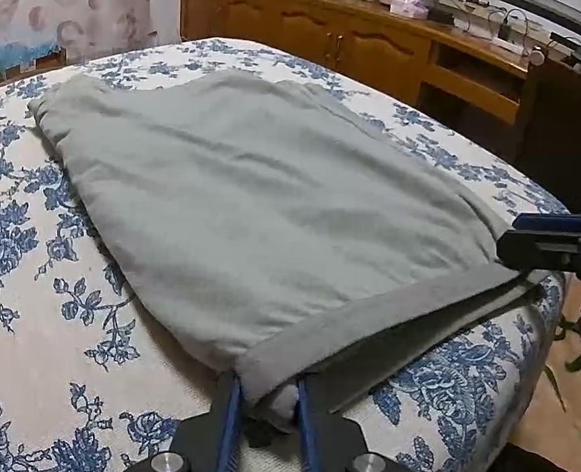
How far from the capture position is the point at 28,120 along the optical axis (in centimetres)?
26.7

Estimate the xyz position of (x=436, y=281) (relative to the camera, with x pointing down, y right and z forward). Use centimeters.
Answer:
(1.9, 6.4, 17.1)

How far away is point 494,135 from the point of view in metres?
1.221

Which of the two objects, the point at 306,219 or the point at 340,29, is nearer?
the point at 306,219

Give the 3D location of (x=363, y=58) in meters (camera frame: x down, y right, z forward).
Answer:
(-0.634, 0.261, 1.357)

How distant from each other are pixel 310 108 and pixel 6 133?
228 mm

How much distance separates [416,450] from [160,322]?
4.01 inches

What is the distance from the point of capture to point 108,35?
5.705 feet

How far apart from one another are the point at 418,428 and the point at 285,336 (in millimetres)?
57

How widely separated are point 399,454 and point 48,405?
11.7cm

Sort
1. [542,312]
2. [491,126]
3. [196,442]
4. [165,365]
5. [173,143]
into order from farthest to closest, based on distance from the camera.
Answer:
[491,126] → [173,143] → [542,312] → [165,365] → [196,442]

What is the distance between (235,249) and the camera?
0.530ft

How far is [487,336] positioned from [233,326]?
4.35 inches

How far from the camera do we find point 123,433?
0.109 meters

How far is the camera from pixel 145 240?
6.18 inches

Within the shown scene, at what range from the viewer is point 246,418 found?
120 mm

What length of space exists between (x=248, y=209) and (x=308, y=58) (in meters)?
1.522

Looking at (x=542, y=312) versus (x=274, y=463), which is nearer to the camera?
(x=274, y=463)

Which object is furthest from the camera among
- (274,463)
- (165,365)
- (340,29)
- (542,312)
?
(340,29)

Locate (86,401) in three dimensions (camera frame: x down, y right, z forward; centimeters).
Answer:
(5.3, -6.7, 11.4)

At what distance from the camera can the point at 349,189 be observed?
8.31 inches

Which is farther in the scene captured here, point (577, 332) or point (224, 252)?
point (577, 332)

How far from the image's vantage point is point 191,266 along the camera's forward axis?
14.8 centimetres
